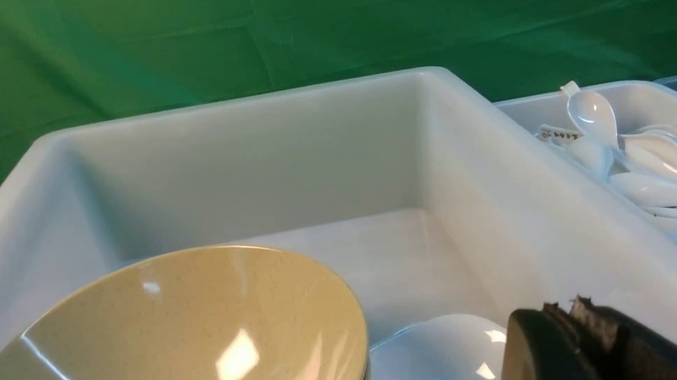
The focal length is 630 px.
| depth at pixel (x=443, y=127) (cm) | 62 |
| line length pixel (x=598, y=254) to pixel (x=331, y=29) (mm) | 396 |
